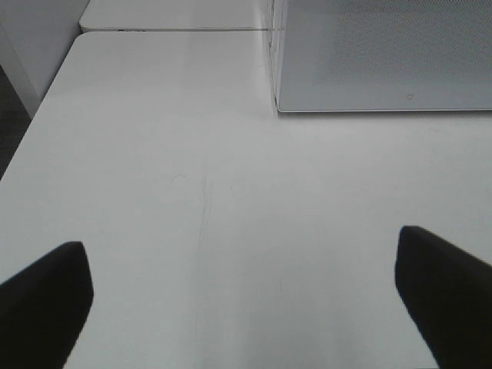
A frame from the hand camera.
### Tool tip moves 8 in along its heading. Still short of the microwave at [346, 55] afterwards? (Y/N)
Y

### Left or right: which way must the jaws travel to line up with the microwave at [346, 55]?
right

